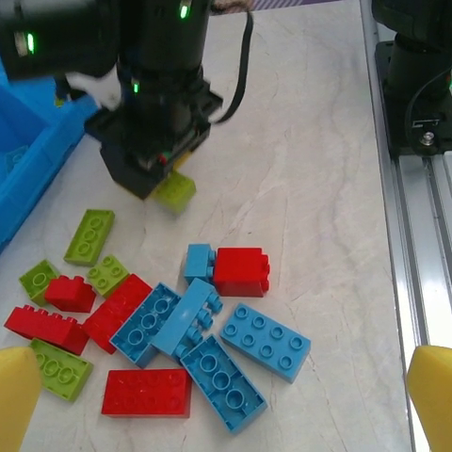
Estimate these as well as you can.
Operator: If sunlight bounced off a mirror at the red lego seen at (157, 393) and landed on the green light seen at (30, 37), which way in the frame would the reflected light travel, right or left?
Robot: left
Operator: On which side should I place a label so it sits over the green light, right or left?
Robot: left
Operator: Going from the bottom of the image toward the top, which do you get to later: the red lego seen at (157, 393) or the green light?
Robot: the green light
Operator: Suppose the red lego seen at (157, 393) were carried across to the other side of the gripper. Would the gripper then be to the left of it, as the camera sees it?
Robot: yes
Operator: If someone viewed this photo upside down, would the green light look lower than the red lego seen at (157, 393) to them?
Robot: yes
Operator: Comparing closeness to the camera, which of these claims is a mistake: the red lego seen at (157, 393) is nearer or the green light is nearer?
Robot: the red lego is nearer
